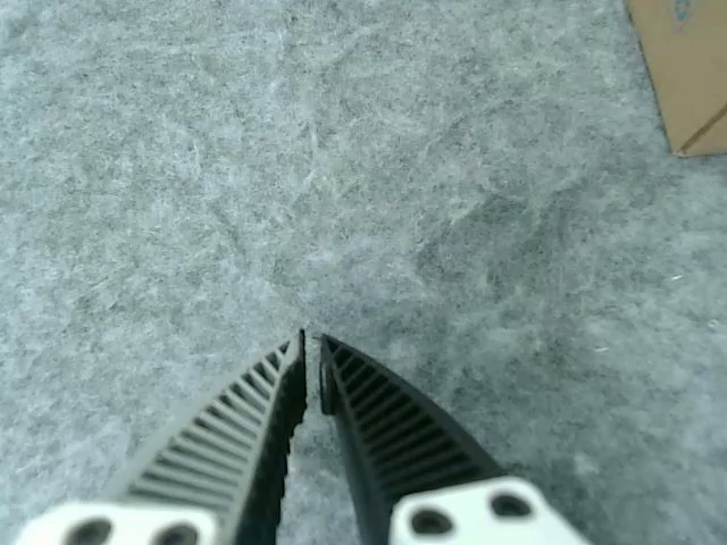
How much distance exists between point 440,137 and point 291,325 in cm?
7.9

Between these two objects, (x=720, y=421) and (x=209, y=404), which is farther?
(x=720, y=421)

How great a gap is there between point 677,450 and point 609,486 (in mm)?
22

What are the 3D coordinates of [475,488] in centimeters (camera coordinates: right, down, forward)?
(1.7, 3.2, 7.6)

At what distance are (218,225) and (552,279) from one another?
0.106 metres

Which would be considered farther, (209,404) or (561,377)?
(561,377)

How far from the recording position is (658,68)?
0.560 ft

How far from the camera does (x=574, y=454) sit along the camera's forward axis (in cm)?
14.1

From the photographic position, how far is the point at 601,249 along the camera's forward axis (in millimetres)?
158

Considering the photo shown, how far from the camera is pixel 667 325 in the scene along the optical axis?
0.492 ft

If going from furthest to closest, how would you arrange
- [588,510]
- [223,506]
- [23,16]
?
[23,16] > [588,510] > [223,506]

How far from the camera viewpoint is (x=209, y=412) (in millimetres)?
100

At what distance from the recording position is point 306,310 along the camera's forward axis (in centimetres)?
15.6

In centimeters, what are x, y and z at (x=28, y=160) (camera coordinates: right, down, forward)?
(-11.4, -4.0, 17.6)

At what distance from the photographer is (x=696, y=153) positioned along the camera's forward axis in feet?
0.535

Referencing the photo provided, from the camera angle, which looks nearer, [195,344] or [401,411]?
[401,411]

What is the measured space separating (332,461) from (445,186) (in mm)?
91

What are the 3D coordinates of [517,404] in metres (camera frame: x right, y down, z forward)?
(0.044, 0.036, 0.145)

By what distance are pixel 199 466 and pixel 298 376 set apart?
0.119 ft

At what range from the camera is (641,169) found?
16.5cm

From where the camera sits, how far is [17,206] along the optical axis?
0.563 ft

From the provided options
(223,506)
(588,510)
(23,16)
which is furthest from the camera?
(23,16)

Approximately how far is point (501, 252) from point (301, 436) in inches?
3.20
